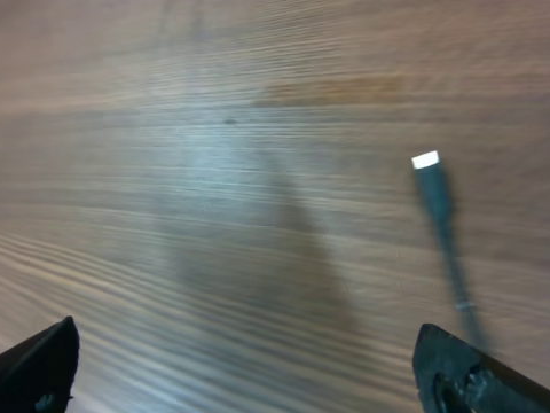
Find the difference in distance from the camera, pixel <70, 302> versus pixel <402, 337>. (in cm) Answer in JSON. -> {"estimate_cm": 10.0}
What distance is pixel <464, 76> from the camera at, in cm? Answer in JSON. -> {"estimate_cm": 19.5}
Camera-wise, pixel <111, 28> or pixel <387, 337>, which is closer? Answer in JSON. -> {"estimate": "pixel <387, 337>"}
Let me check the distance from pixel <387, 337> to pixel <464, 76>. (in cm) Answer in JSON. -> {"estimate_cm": 13.6}
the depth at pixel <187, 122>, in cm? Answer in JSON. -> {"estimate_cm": 26.8}
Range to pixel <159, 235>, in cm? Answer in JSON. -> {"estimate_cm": 25.7}
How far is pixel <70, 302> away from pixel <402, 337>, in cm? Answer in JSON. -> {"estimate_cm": 24.5}
